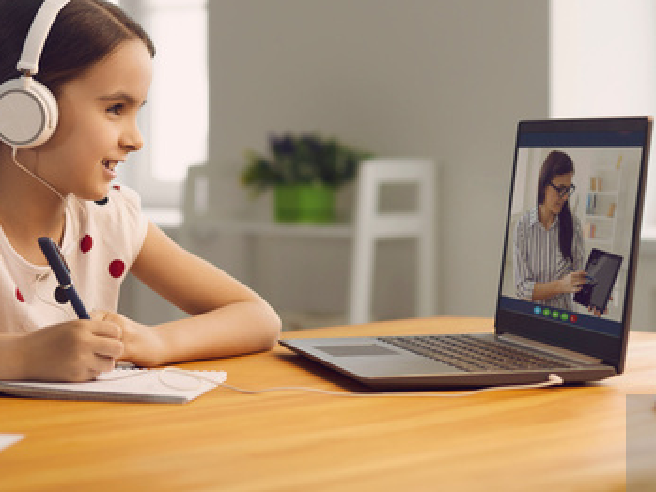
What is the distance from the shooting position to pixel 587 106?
292cm

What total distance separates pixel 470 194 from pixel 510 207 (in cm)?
153

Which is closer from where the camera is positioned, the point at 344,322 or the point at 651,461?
the point at 651,461

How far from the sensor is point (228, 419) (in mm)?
1072

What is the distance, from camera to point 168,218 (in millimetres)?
3582

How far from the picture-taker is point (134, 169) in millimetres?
4068

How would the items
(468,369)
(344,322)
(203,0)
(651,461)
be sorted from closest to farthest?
(651,461) < (468,369) < (344,322) < (203,0)

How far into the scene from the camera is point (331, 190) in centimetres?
308

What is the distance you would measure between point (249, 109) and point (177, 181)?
0.66 metres

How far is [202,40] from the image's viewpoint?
3.88 metres

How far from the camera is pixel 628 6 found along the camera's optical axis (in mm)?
2969

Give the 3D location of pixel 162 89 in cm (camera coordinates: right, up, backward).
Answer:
(-49, 46, -397)

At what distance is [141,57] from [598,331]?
0.64 meters

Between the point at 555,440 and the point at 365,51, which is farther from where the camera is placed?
the point at 365,51

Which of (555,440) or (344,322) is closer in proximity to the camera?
(555,440)

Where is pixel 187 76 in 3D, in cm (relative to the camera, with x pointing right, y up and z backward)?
(-41, 50, -392)

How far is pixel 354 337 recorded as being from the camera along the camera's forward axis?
1593 mm

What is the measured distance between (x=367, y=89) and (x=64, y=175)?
1675 millimetres

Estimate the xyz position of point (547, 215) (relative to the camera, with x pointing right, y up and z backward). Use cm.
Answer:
(22, 3, -136)

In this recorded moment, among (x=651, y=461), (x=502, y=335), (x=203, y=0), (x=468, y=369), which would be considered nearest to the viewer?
(x=651, y=461)

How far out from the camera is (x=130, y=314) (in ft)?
11.6

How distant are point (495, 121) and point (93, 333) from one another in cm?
184

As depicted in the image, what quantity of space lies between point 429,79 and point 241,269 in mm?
727
